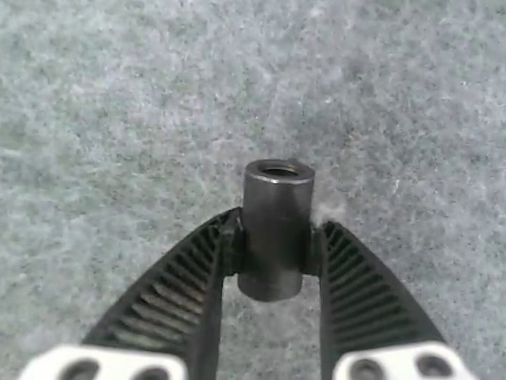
- Determine the physical width of the black sleeve. Use m.
- 0.019 metres
- Please estimate the real-world length of the black sleeve, taking its longest visible dimension. Use m.
- 0.041 metres
- Estimate the camera's range to the black sleeve. Use m.
- 0.115 metres
